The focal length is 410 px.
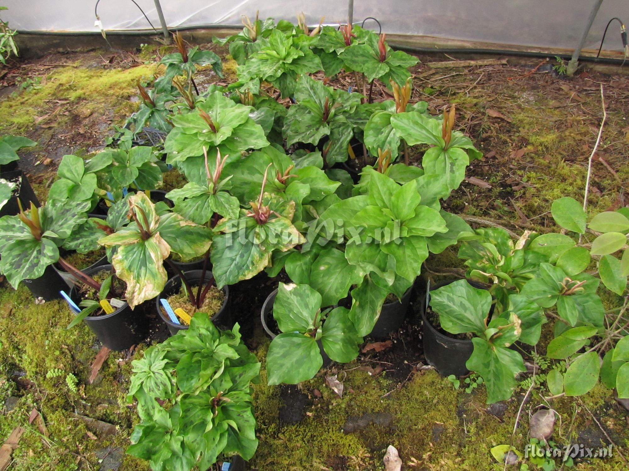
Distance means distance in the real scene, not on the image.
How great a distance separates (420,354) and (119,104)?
3586 mm

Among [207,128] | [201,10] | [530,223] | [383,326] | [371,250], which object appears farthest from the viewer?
[201,10]

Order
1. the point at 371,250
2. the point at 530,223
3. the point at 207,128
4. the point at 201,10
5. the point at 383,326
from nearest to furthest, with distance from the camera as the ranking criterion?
the point at 371,250 < the point at 207,128 < the point at 383,326 < the point at 530,223 < the point at 201,10

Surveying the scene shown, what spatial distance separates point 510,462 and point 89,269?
2.34 m

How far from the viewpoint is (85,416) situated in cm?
208

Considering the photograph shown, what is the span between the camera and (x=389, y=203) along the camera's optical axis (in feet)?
5.07

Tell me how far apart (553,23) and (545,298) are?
3383mm

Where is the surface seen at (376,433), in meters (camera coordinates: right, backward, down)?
(0.29, -1.90, 0.93)

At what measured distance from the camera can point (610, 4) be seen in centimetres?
343

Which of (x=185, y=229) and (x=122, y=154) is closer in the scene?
(x=185, y=229)

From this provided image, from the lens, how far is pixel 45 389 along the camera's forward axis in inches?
86.9

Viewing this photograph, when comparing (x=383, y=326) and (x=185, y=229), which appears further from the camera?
(x=383, y=326)

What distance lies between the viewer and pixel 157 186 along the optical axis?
2.63 meters

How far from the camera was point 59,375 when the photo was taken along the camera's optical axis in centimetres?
226

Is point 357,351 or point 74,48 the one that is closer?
point 357,351

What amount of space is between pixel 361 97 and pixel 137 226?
1.54 metres

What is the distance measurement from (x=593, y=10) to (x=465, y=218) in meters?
2.38

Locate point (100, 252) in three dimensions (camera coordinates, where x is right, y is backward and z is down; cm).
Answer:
(-134, -254, 11)

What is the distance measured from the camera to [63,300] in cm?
260

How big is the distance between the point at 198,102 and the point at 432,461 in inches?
81.3

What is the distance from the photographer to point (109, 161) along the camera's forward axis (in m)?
2.11

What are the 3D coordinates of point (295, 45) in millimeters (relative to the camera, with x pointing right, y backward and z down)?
(-105, -2293, -1072)

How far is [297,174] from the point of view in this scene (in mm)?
1835
